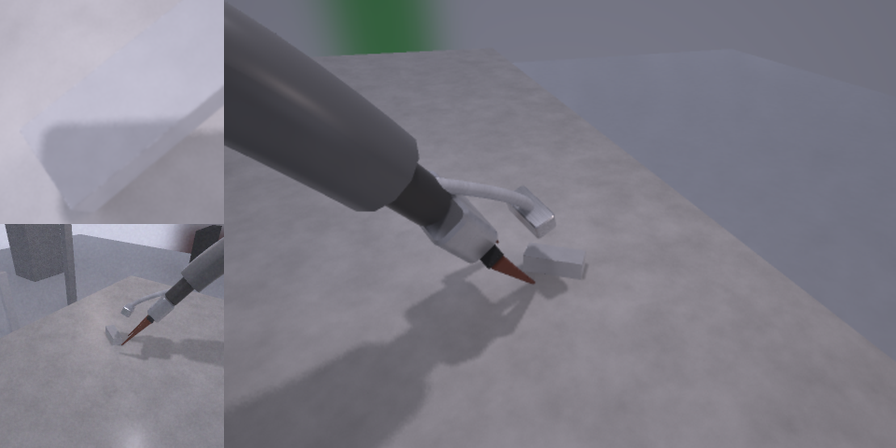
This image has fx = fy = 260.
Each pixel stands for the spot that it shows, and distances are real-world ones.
| point (44, 192) → point (89, 5) length | 92mm. |
| depth of point (157, 223) | 87mm. |
| camera distance difference point (89, 5) vs point (222, 68) | 54mm. |
| farther item, point (28, 77) vs point (44, 192) | Point (28, 77). |
| more distant: point (10, 158) or point (26, 18) | Point (26, 18). |
| point (10, 158)–point (222, 68) distance | 87mm. |
| d(point (157, 223), point (28, 77)) | 85mm. |
